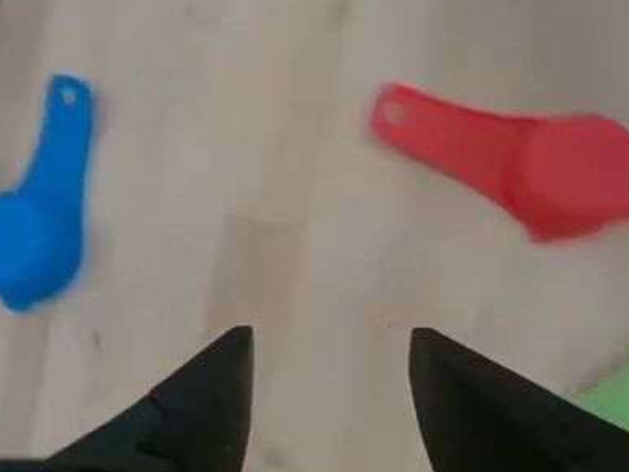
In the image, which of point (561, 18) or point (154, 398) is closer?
point (154, 398)

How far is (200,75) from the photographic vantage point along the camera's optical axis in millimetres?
303

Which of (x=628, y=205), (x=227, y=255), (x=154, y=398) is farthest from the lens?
(x=227, y=255)

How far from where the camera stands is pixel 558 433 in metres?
0.062

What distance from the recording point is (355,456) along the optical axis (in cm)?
27.0

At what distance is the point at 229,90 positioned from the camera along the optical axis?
0.300 meters

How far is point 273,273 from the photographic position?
0.286 m

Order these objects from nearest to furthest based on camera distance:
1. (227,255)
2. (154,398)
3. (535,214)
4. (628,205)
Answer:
1. (154,398)
2. (628,205)
3. (535,214)
4. (227,255)

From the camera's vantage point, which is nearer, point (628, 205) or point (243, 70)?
point (628, 205)

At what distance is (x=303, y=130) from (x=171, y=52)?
0.308 feet

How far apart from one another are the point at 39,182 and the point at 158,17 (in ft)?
0.395

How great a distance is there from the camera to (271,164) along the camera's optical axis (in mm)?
292

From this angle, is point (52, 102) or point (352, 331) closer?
point (352, 331)

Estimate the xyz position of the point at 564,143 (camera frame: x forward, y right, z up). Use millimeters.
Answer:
(246, 114, 42)

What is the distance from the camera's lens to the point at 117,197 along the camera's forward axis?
0.305 m

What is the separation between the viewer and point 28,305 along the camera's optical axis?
0.304 meters

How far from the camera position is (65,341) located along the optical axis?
30.1 cm

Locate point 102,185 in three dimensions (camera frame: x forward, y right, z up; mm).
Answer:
(307, -126, 30)

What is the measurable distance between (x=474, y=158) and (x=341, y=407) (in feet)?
0.477

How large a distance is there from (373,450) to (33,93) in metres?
0.291

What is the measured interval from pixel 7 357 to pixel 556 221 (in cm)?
31.7

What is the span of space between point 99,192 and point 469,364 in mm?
274

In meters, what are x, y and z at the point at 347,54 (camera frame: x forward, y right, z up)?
(0.291, 0.018, 0.098)
